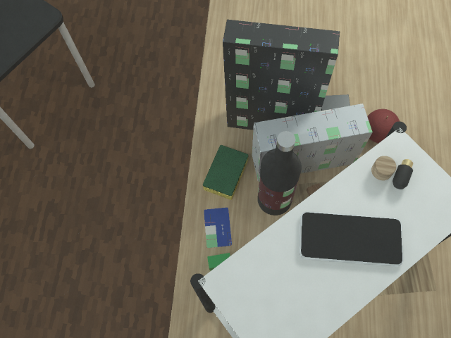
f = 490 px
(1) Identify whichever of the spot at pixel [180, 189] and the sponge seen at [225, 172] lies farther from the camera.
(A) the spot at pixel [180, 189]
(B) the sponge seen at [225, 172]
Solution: (A) the spot at pixel [180, 189]
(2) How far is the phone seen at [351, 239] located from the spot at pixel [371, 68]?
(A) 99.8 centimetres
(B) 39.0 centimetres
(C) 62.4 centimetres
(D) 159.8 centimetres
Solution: (C) 62.4 centimetres
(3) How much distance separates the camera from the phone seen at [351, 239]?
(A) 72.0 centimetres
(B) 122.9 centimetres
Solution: (A) 72.0 centimetres
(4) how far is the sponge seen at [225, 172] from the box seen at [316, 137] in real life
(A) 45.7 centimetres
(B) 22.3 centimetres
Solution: (B) 22.3 centimetres
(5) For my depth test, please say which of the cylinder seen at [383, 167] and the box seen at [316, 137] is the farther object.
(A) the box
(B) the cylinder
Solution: (A) the box
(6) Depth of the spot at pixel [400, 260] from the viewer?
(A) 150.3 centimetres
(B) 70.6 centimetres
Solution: (B) 70.6 centimetres
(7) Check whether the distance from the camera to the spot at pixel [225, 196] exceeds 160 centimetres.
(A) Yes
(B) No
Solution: (B) No
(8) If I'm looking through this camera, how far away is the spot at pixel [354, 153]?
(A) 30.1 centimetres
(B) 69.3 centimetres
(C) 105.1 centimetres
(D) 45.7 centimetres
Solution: (C) 105.1 centimetres
